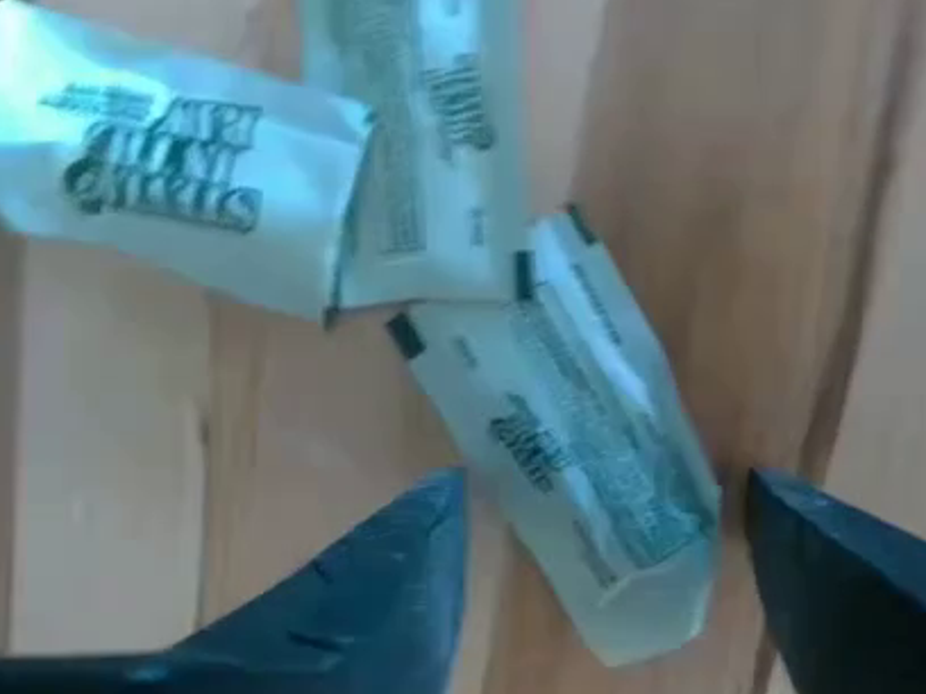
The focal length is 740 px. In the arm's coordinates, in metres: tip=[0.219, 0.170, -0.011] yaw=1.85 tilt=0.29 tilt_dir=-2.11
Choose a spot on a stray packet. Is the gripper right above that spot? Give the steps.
Stray packet: at (144, 150)
Going straight down, the gripper lands at: (618, 498)
Offset right in the image ≈ -0.073 m
Offset up in the image ≈ 0.051 m
Image right, in the arm's axes = (cos(yaw), sin(yaw)) = (cos(1.85), sin(1.85)) = (-0.276, 0.961)
Image up, in the arm's axes = (-sin(yaw), cos(yaw)) = (-0.961, -0.276)
Move = offset right · image right + offset up · image up = -0.073 · (-0.276, 0.961) + 0.051 · (-0.961, -0.276) = (-0.029, -0.084) m
Goal = tip + move = (0.219, 0.170) + (-0.029, -0.084) = (0.190, 0.086) m
Length of the move = √((-0.029)² + (-0.084)²) = 0.089 m
Lined up (within 0.02 m)? 0.089 ≥ 0.02, so no
